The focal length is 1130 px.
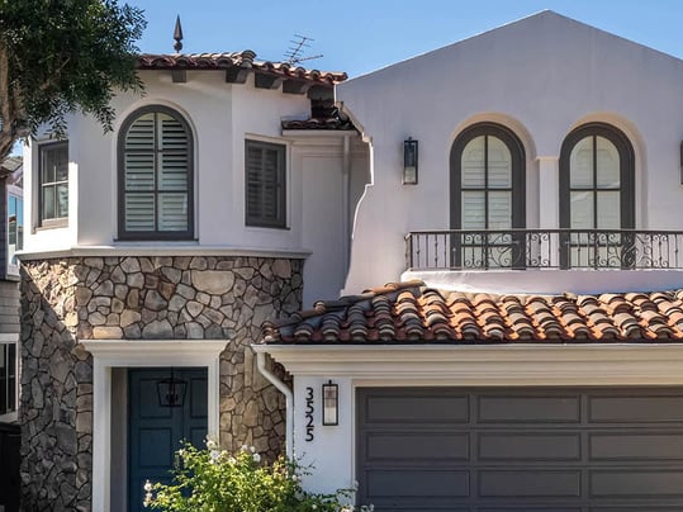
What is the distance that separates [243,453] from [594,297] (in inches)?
165

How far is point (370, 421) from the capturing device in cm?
1137

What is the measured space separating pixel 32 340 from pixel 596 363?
6865mm

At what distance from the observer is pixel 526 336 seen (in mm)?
10896

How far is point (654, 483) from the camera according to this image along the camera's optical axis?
11.4m

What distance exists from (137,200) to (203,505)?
4.35 metres

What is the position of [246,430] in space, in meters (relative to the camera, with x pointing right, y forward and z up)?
(-1.13, 13.41, -2.08)

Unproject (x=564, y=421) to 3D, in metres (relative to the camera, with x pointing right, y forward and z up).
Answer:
(2.27, 11.38, -1.68)

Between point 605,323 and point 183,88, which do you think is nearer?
point 605,323

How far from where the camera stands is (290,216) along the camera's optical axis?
46.1 feet

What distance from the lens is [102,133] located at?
44.3 ft

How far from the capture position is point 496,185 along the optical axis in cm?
1353

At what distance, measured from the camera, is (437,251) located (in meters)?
13.2

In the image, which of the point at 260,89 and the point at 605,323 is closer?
the point at 605,323

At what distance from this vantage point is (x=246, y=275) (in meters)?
13.5

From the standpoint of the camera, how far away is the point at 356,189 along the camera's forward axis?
1425 cm

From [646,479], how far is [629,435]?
1.60 feet

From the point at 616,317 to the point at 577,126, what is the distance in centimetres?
309

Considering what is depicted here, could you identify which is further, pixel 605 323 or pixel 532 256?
pixel 532 256

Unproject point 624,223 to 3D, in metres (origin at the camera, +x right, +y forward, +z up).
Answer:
(3.39, 13.47, 0.39)

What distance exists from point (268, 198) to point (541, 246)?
339 cm
